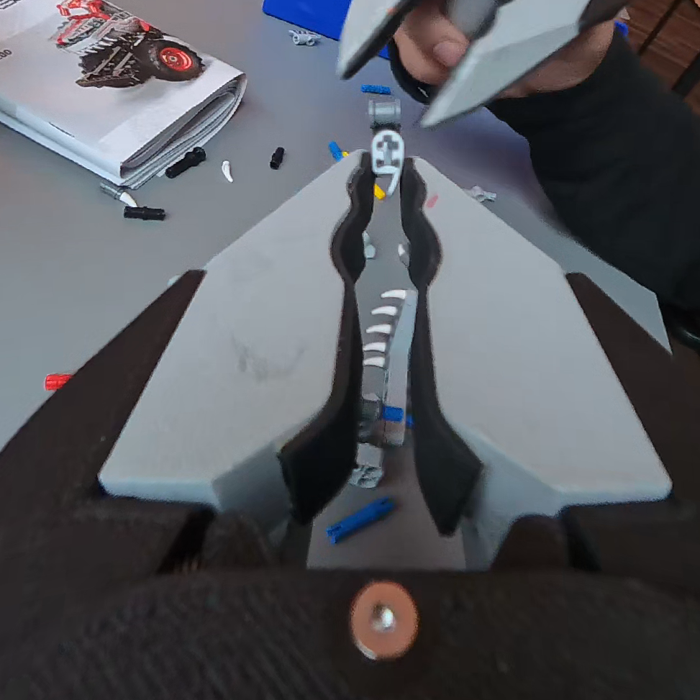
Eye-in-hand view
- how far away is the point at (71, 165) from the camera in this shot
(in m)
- 0.26m
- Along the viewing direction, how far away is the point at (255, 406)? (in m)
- 0.08m
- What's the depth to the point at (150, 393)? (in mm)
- 80mm
